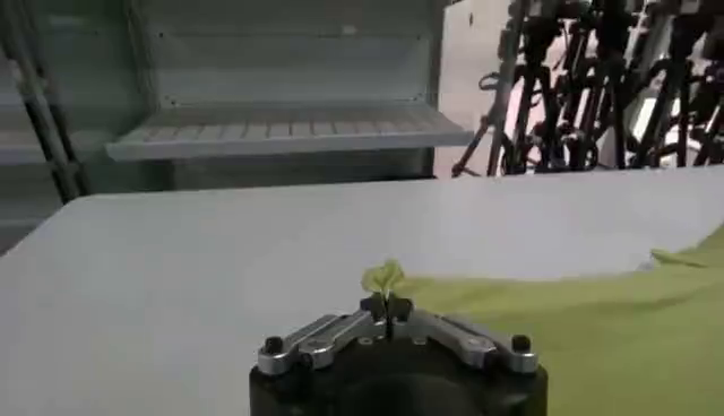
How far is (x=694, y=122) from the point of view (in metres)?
1.288

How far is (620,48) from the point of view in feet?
3.772

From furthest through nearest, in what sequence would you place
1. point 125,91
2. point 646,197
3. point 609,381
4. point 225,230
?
point 125,91 → point 646,197 → point 225,230 → point 609,381

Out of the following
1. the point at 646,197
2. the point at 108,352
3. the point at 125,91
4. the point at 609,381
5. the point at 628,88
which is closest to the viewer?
the point at 609,381

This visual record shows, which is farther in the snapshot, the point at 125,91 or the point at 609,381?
the point at 125,91

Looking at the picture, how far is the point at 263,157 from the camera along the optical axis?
1.255m

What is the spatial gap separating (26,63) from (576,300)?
92.9 centimetres

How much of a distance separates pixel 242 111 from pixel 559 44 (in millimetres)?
935

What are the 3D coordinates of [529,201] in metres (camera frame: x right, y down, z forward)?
(0.219, -0.014, 0.488)

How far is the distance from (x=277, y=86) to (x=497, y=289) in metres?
1.081

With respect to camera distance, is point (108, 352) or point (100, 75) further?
point (100, 75)

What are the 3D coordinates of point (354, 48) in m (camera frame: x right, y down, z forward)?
(-0.027, -0.527, 1.190)

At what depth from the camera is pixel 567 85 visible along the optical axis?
101.5 centimetres

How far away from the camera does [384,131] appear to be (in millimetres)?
995

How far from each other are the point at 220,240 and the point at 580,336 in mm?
337

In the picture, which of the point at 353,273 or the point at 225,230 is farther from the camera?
the point at 225,230

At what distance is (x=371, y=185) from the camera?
527 mm

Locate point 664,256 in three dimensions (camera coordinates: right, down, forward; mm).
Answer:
(304, 44, 373)

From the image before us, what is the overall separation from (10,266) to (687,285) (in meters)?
0.609

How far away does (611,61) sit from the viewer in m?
1.161

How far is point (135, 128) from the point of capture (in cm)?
99.1

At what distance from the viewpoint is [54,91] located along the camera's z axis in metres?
0.716

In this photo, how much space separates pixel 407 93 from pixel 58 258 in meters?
1.127
